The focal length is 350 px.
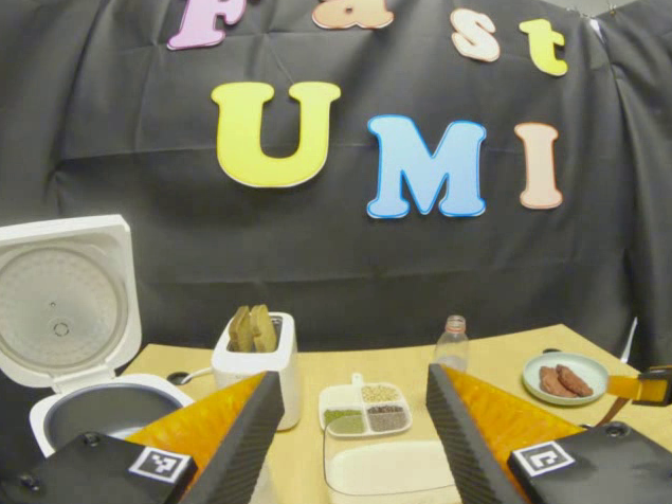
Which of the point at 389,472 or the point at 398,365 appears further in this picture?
the point at 398,365

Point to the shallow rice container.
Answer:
(387, 472)

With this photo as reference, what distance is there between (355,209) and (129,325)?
25.96 inches

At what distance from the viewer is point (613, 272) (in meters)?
0.827

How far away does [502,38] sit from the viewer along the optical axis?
810 millimetres

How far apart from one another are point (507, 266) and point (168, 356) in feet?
3.410

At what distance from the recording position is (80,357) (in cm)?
37.6

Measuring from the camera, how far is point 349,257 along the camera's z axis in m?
0.943

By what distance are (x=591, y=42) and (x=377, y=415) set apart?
146.7 cm

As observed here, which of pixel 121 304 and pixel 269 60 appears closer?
pixel 121 304

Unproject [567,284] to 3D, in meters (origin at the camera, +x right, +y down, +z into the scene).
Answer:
(0.752, 0.134, 0.911)

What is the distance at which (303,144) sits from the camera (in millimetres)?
868

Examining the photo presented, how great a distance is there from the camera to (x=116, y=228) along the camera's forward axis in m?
0.372

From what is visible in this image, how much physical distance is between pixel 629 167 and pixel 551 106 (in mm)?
359

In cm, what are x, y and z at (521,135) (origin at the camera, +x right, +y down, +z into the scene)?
(56.8, -39.9, 86.4)

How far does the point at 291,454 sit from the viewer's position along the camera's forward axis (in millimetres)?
487

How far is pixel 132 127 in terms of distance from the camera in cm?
78.6

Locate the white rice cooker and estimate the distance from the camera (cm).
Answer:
[91, 403], 35.6 cm

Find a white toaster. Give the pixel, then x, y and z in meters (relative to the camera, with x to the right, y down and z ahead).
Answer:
(254,363), at (-0.133, 0.208, 0.513)
